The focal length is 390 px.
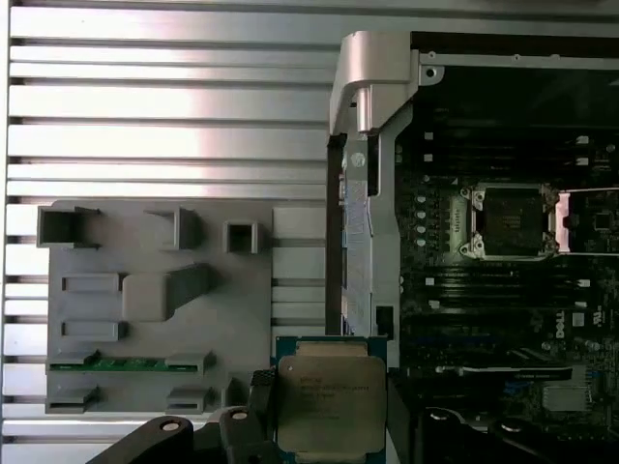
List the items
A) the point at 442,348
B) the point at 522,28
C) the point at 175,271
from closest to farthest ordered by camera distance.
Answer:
the point at 175,271 < the point at 442,348 < the point at 522,28

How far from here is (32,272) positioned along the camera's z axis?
380mm

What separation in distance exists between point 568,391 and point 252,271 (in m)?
0.325

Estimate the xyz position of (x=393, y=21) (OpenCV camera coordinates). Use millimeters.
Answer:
(89, -222, 394)

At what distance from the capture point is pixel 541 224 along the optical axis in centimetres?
36.8

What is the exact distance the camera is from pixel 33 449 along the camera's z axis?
377mm

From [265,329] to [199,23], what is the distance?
317 mm

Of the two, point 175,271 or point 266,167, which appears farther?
point 266,167

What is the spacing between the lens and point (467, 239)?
368 mm

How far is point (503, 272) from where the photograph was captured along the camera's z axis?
0.368 m

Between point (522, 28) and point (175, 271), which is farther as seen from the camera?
point (522, 28)

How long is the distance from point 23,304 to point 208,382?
0.661 ft

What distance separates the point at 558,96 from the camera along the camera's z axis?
0.910 ft

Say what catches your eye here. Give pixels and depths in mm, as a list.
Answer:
- socket (512, 220): 369 mm
- fixture (146, 301): 237 mm
- cpu (331, 400): 150 mm

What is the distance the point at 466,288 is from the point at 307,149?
20.7 centimetres

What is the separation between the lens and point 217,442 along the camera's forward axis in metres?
0.104

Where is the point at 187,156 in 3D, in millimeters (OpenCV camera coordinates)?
(-121, -80, 385)

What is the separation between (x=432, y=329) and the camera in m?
0.367
